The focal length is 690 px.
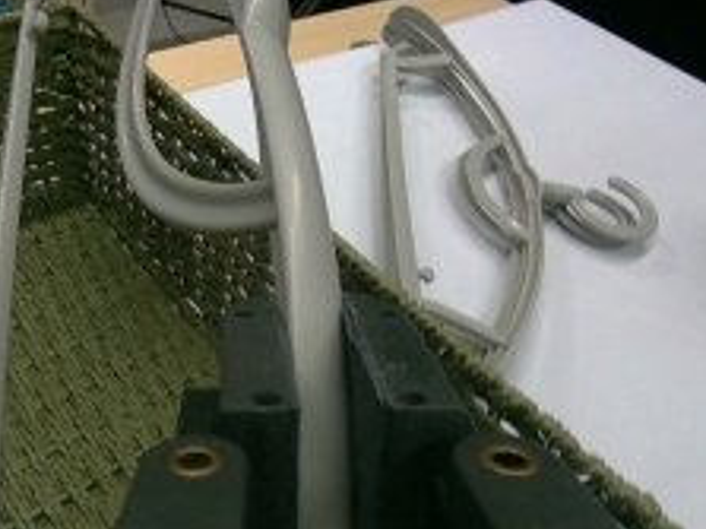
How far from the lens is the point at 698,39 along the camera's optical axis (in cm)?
111.7

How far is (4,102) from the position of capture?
0.342m

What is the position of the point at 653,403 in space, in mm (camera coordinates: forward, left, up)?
(411, -167, -80)

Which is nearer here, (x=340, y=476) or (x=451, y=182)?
(x=340, y=476)

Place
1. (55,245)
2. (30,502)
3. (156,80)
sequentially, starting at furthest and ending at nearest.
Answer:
(55,245), (156,80), (30,502)

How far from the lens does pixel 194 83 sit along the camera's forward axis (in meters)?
0.566

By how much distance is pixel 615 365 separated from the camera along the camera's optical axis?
1.396 feet

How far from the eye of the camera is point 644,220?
511mm

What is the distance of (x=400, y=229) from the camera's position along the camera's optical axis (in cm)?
43.6

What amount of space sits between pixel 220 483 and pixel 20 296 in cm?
31.3

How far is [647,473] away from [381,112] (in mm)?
303

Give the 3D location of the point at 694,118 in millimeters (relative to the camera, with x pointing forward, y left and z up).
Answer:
(678, -304, 130)

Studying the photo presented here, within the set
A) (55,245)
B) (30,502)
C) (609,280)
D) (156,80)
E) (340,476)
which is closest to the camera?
(340,476)

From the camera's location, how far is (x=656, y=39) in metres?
1.162

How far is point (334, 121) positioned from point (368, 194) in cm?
8.8

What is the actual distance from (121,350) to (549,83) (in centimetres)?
49.4

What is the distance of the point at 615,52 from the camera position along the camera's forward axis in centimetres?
75.2

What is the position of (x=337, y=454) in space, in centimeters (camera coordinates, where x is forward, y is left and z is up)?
(9.1, 0.2, -2.5)

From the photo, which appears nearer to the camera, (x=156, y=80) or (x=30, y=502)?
(x=30, y=502)

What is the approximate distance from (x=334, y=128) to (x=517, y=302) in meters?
0.206

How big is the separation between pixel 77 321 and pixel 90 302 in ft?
0.045

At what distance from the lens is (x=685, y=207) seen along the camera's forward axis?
0.567 meters

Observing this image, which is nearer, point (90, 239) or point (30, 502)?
point (30, 502)
